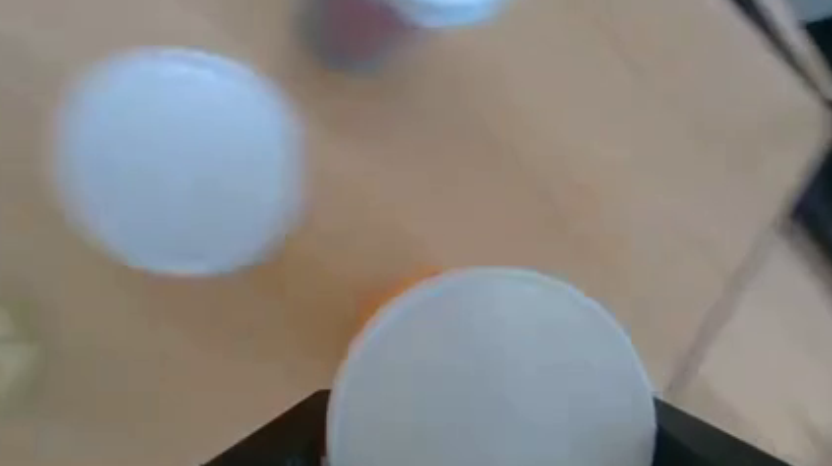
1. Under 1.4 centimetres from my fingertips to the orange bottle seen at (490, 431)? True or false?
False.
